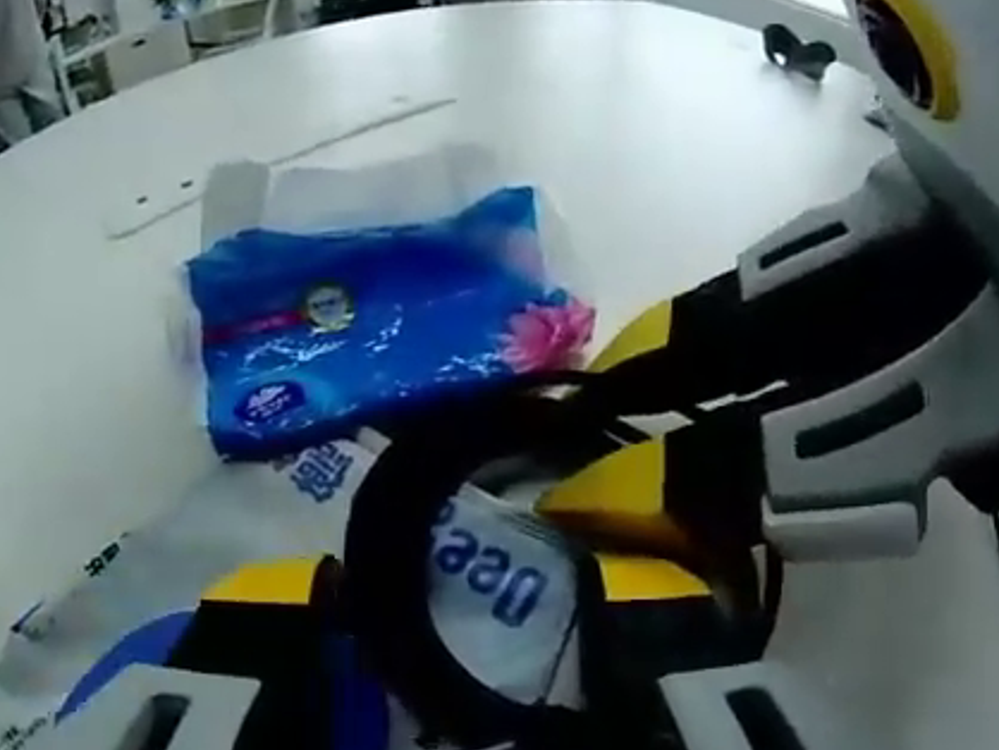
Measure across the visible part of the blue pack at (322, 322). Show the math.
Actual span ≈ 12.1 cm
Opposite edges: (204, 360), (539, 254)
Apparent span = √((539 − 204)² + (360 − 254)²) = 351 px
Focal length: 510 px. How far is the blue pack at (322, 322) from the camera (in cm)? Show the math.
Distance = focal length × actual span / apparent span = 510 × 12.1 / 351 = 17.6 cm
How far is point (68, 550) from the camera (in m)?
0.12
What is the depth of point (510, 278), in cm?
17.9
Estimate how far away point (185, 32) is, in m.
2.25
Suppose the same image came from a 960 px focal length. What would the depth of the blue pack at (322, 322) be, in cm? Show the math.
Distance = focal length × actual span / apparent span = 960 × 12.1 / 351 = 33.1 cm
